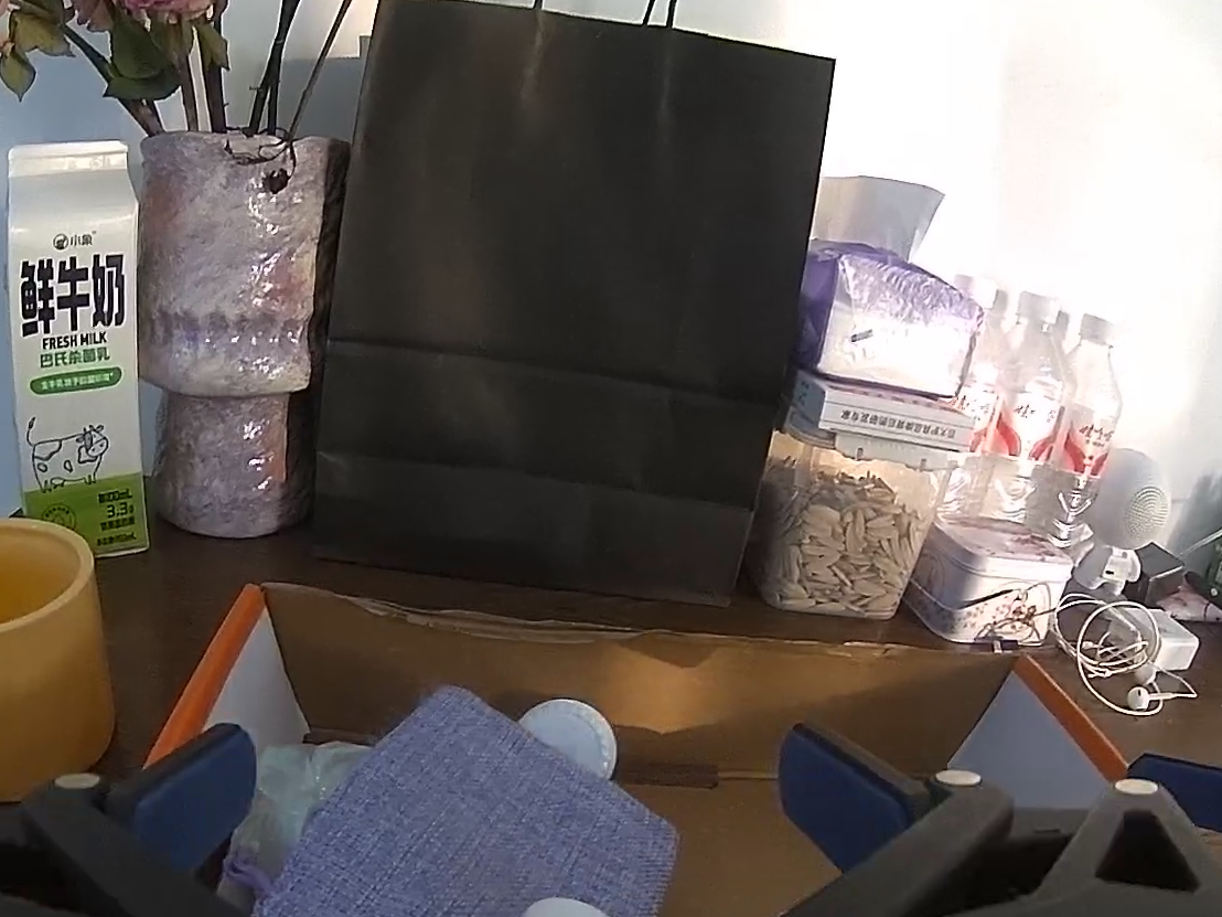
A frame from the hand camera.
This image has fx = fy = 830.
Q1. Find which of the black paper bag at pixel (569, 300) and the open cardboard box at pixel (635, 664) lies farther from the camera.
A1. It would be the black paper bag.

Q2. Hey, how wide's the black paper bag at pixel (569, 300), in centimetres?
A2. 25.3 cm wide.

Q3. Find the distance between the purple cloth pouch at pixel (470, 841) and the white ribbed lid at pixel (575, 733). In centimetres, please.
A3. It's about 8.4 cm.

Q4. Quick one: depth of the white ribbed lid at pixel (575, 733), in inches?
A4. 11.4 in from the camera.

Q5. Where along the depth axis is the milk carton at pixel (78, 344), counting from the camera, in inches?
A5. Looks like 14.9 in.

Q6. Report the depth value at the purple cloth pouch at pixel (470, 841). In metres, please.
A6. Roughly 0.213 m.

